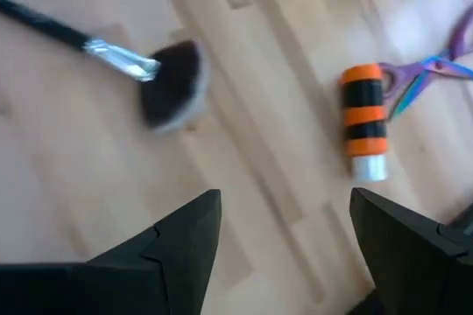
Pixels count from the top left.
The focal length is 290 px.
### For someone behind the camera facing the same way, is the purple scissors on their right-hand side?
yes

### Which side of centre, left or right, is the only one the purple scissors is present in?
right

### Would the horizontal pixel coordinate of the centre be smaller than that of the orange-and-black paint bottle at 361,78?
yes

